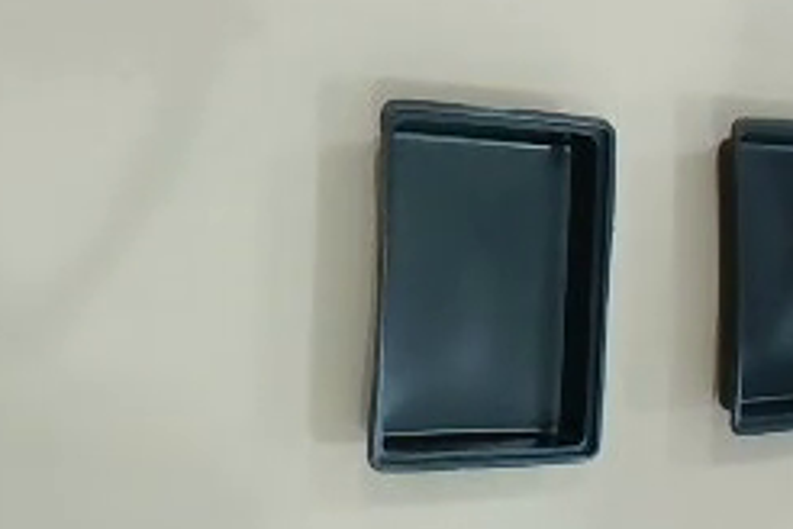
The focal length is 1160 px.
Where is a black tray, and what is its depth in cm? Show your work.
Pixel: (498, 198)
Endpoints: (378, 285), (603, 294)
Span in the image = sqrt((603 - 378)**2 + (294 - 285)**2) = 225 px
Real span ~ 12.7 cm
Distance from the camera = focal length * real span / span in the image = 1160 * 12.7 / 225 = 65.5 cm
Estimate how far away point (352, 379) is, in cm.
61.5
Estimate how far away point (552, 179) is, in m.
0.636
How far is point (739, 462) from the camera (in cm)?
72.1
